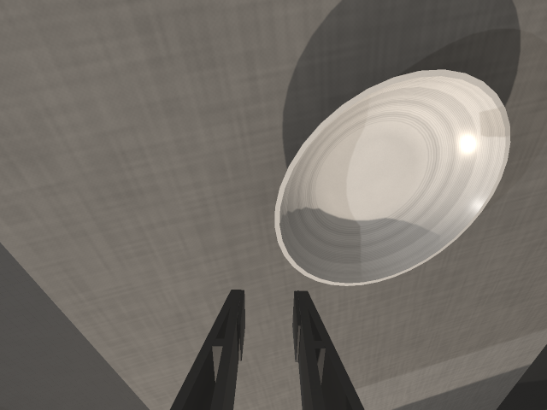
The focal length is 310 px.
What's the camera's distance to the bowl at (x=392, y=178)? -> Estimated at 0.217 meters.
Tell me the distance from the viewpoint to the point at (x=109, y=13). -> 0.130 meters or so.
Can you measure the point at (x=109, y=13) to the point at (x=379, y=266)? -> I'd say 0.226 meters.
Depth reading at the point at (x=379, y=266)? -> Approximately 0.238 meters.
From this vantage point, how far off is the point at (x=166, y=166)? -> 0.175 meters.
